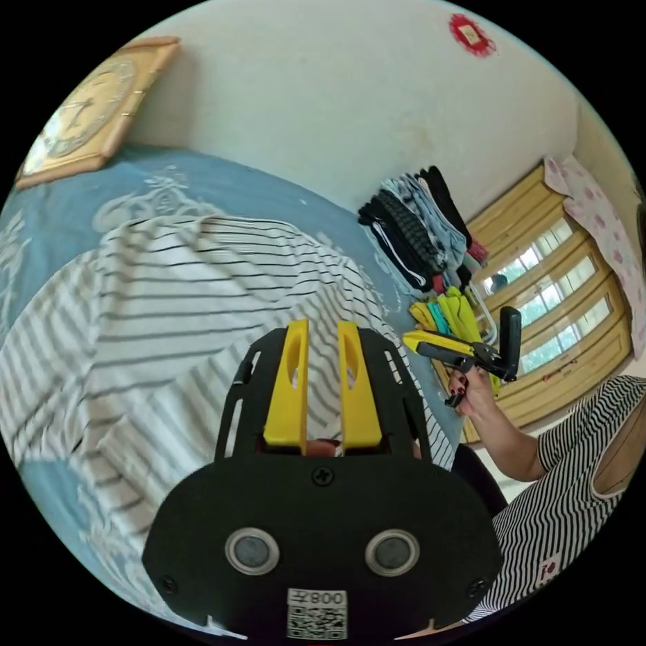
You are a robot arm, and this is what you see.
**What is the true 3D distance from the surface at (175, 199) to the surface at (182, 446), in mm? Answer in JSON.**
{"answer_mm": 469}

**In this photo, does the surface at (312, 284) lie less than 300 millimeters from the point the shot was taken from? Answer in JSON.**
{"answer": false}

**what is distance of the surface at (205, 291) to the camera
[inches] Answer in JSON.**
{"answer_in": 10.5}

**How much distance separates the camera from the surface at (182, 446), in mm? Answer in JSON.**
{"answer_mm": 151}

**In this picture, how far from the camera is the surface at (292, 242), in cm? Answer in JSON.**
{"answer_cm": 47.3}

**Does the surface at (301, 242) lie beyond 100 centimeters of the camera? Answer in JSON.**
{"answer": false}

